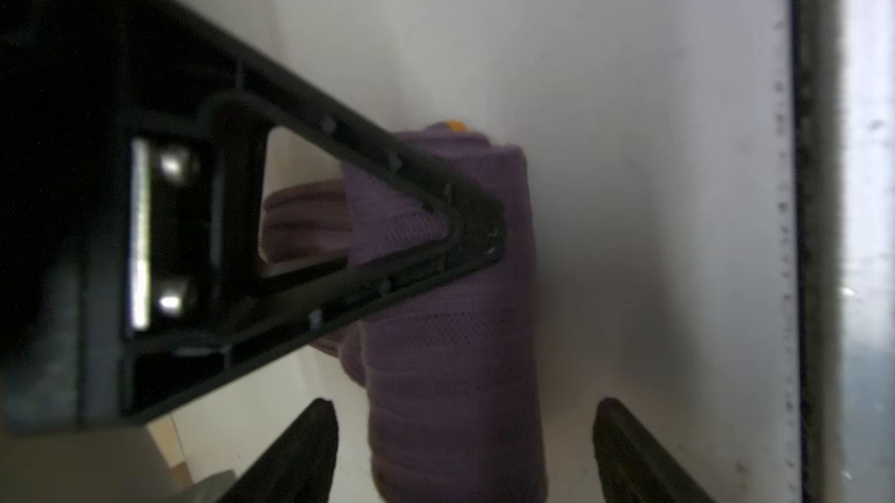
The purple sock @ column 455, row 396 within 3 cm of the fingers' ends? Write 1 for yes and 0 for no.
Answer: 1
